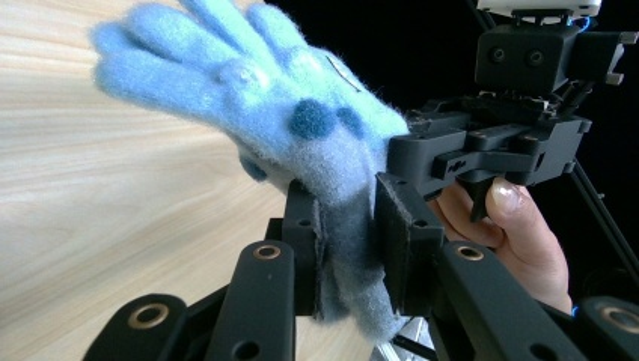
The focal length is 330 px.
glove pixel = [294, 128]
